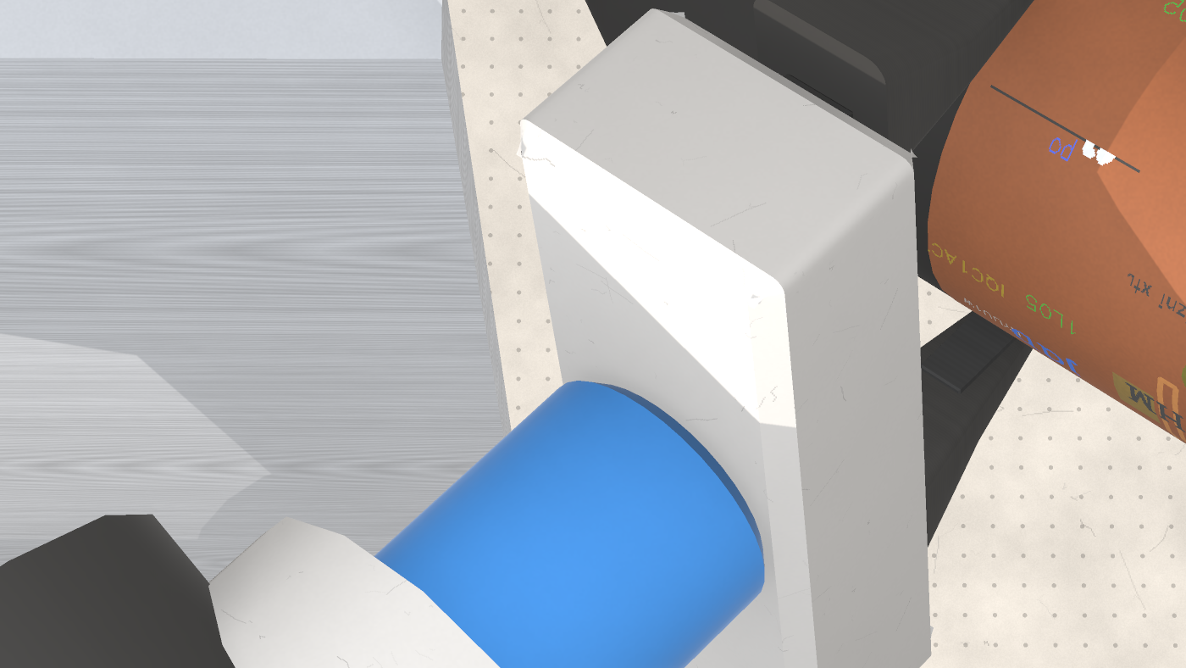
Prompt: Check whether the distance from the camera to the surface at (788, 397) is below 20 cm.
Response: no

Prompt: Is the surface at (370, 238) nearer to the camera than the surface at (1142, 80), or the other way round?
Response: the surface at (1142, 80)

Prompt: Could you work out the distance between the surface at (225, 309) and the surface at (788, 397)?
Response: 41.7 cm

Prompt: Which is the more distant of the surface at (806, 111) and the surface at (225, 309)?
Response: the surface at (225, 309)

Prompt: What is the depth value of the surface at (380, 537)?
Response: 134.7 cm

